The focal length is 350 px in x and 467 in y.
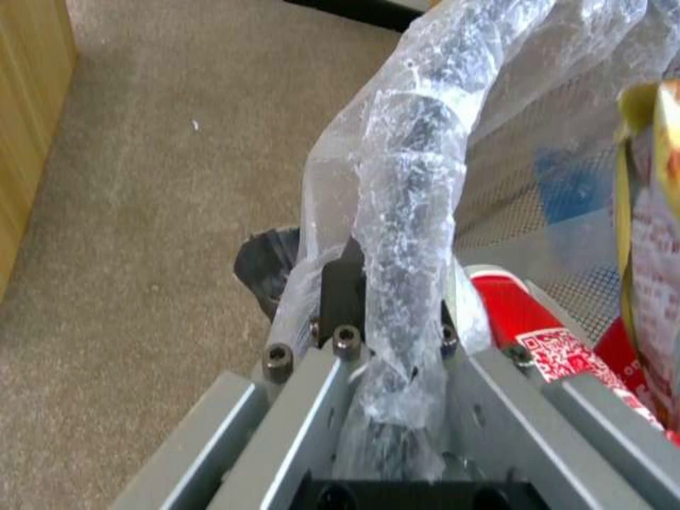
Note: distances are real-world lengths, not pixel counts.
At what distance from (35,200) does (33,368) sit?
17.7cm

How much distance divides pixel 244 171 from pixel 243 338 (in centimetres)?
23.3

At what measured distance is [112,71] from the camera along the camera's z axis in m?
0.591

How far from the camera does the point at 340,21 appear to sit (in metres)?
0.925

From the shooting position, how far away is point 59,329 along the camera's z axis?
38.4 cm

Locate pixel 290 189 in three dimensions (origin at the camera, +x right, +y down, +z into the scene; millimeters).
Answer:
(-82, -85, 580)

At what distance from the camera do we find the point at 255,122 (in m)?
0.637

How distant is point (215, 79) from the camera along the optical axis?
0.662 metres

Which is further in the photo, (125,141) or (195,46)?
(195,46)

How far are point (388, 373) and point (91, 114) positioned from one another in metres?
0.614

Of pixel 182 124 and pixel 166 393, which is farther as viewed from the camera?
pixel 182 124

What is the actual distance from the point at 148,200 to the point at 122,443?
0.254 metres

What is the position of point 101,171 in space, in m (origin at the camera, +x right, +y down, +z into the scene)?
(-0.340, -0.093, 0.491)

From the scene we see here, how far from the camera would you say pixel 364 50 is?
872mm

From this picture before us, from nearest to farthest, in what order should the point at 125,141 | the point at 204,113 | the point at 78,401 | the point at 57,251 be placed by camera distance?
the point at 78,401
the point at 57,251
the point at 125,141
the point at 204,113

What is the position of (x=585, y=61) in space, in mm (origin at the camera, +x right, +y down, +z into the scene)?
(111, -66, 155)

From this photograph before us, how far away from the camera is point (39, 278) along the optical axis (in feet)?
1.317

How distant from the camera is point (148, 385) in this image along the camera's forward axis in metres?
0.384

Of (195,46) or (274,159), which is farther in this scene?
(195,46)

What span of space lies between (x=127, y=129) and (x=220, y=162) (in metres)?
0.147

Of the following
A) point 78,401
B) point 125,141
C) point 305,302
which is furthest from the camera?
point 125,141

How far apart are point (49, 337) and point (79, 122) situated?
10.66 inches

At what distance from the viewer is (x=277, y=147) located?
0.619 m
